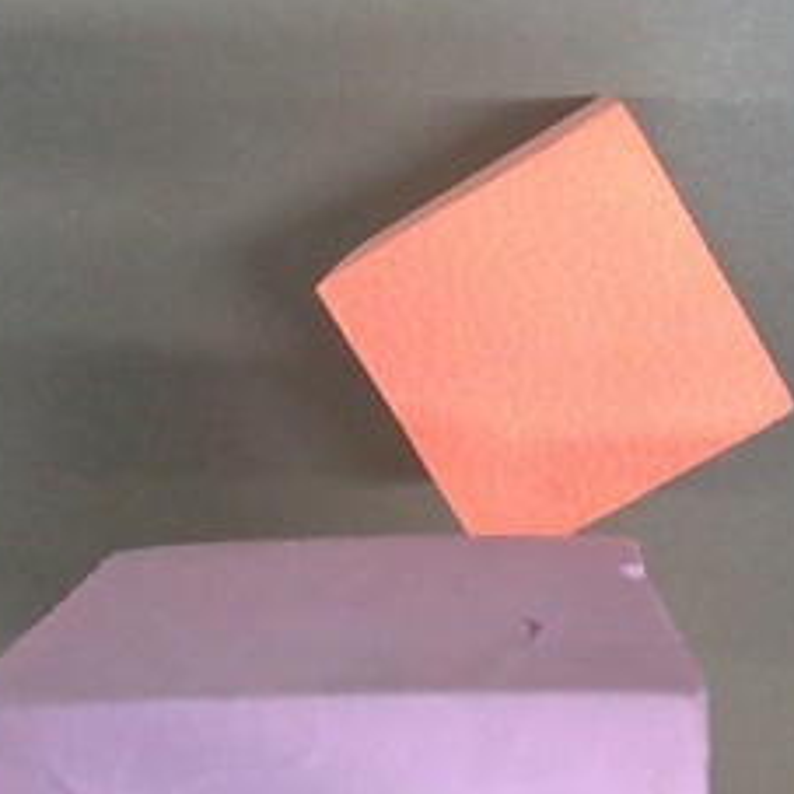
the orange block at pixel (557, 341) camera distance	0.227 meters
object width the orange block at pixel (557, 341)	0.058 meters
